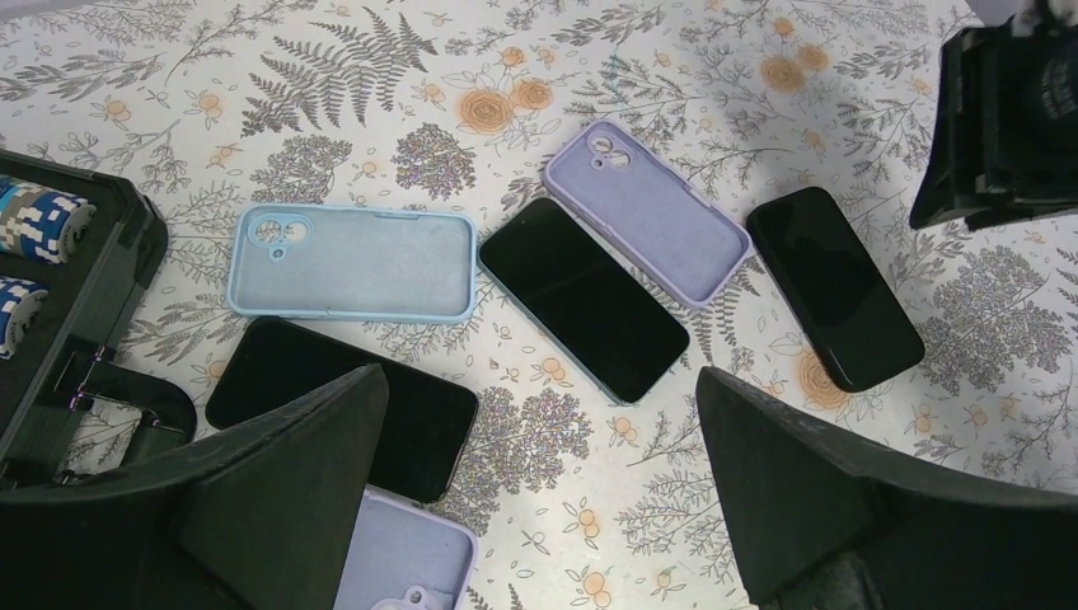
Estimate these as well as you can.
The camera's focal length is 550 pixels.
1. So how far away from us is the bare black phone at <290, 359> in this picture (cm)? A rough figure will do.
Approx. 32 centimetres
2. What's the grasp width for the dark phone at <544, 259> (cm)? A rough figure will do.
Approx. 7 centimetres
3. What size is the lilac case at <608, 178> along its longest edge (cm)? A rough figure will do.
Approx. 15 centimetres
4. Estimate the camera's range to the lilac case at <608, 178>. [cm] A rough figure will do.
Approx. 41 centimetres
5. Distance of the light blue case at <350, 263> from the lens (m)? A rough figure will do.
Approx. 0.36 metres
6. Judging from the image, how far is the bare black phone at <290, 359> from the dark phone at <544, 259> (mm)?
Approx. 171 millimetres
